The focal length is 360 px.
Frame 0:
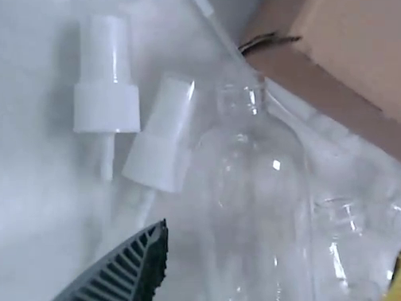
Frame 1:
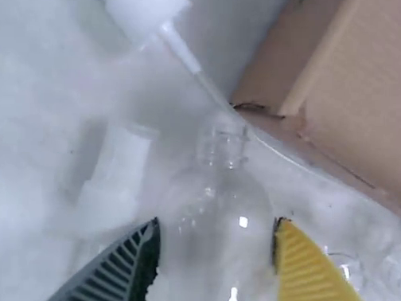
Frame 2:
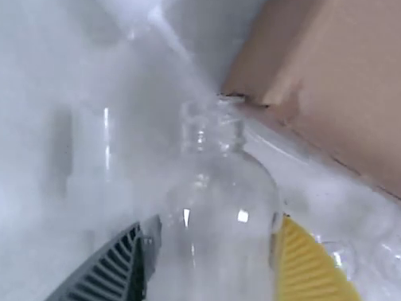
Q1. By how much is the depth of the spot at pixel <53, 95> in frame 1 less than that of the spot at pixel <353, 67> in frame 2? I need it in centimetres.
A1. 2.1

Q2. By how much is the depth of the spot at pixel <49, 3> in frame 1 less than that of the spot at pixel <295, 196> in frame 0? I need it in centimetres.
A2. 3.2

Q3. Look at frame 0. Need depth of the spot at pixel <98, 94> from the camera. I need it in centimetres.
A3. 12.4

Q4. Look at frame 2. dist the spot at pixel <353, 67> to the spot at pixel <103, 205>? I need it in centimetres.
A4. 10.9

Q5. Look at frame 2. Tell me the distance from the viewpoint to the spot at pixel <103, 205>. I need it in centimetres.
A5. 13.4

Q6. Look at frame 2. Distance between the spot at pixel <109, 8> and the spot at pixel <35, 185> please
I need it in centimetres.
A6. 6.7

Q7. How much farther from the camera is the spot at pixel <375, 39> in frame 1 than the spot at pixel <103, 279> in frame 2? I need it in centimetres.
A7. 2.3

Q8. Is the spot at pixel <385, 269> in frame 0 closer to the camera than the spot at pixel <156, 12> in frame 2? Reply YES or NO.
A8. NO

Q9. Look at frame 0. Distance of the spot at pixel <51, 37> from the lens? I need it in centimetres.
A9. 12.4

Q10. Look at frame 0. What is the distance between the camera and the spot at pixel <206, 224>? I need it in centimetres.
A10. 13.8

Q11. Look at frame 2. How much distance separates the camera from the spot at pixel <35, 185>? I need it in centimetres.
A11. 12.8

